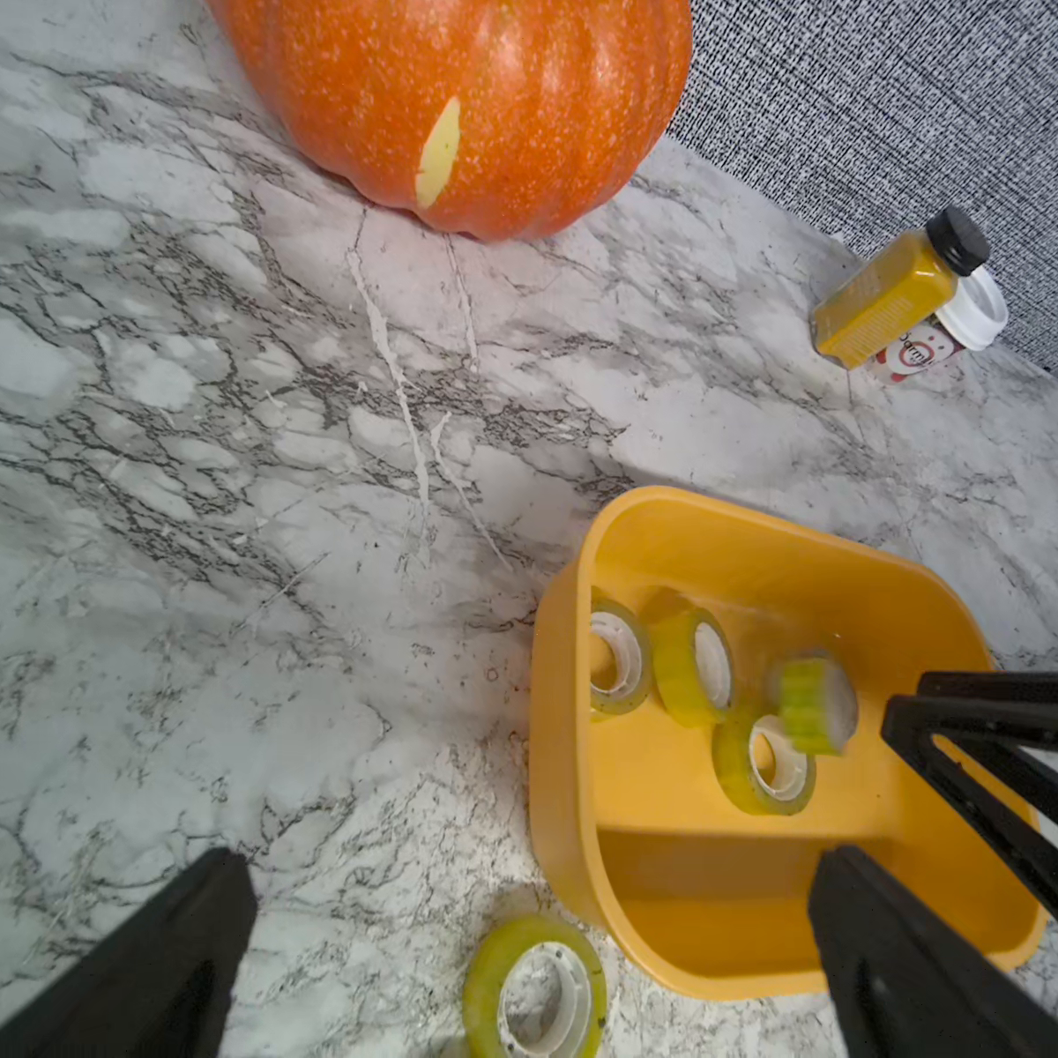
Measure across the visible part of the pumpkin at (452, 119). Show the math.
Real size ≈ 17.1 cm
Edge pixels: (281, 119), (668, 119)
Apparent size = 668 − 281 = 387 px
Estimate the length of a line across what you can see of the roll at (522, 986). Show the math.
Real size ≈ 4.8 cm
Edge pixels: (465, 986), (605, 986)
Apparent size = 605 − 465 = 140 px
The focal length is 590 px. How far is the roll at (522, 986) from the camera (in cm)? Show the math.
Distance = focal length × real size / apparent size = 590 × 4.8 / 140 = 20.2 cm
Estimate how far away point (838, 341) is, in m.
0.419
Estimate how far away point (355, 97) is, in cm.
22.3
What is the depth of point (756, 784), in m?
0.255
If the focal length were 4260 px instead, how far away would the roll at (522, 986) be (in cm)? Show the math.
Distance = focal length × real size / apparent size = 4260 × 4.8 / 140 = 146.1 cm
